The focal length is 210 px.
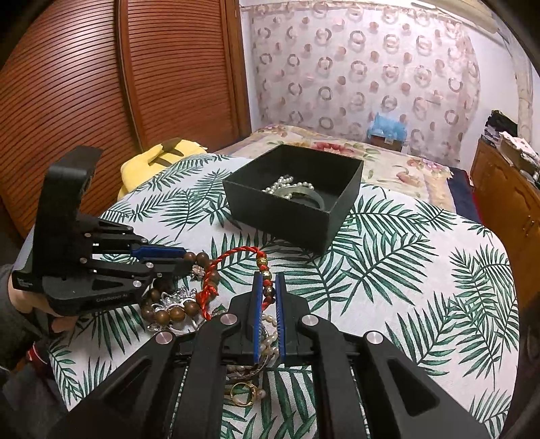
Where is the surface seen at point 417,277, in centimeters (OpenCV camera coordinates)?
(15.2, 5.0, 17.0)

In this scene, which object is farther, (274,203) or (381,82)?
(381,82)

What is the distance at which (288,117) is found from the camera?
6.604 ft

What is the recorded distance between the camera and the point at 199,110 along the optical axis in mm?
993

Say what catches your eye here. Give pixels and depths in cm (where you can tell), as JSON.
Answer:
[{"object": "black box", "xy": [294, 216], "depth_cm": 19.4}, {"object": "yellow cushion", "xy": [155, 162], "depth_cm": 64.4}, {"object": "brown slatted wardrobe doors", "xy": [135, 84], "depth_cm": 60.1}, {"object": "pearl strand", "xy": [287, 184]}, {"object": "red cord bracelet", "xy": [233, 270]}, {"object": "dark bangle", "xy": [311, 199]}]

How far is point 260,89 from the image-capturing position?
76.22 inches

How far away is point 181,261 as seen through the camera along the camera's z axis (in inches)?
7.31

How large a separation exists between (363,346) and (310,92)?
7.223 feet

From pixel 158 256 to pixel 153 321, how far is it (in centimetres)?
6.4

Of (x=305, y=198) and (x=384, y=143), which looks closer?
(x=305, y=198)

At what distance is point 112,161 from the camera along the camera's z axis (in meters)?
0.691

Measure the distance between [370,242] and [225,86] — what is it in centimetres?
132.1

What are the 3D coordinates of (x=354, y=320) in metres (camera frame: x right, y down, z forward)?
(0.072, 0.077, 0.151)

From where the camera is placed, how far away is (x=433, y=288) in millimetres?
155

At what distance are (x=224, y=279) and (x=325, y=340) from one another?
0.146 meters

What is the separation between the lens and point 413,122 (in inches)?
54.66

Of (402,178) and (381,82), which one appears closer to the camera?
(402,178)

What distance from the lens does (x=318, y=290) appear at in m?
0.179
